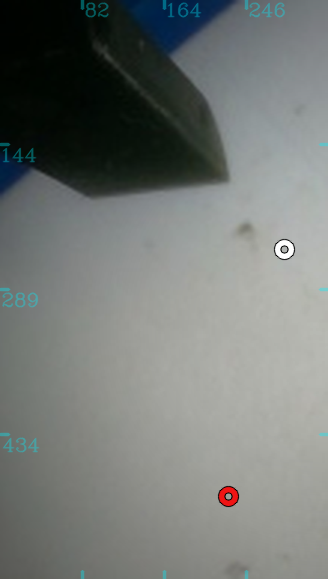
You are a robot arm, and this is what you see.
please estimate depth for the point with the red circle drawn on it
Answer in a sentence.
That's 261 millimetres.
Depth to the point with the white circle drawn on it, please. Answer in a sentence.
The depth is 278 millimetres.
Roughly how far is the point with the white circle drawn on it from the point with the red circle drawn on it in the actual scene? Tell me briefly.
Somewhere around 108 millimetres.
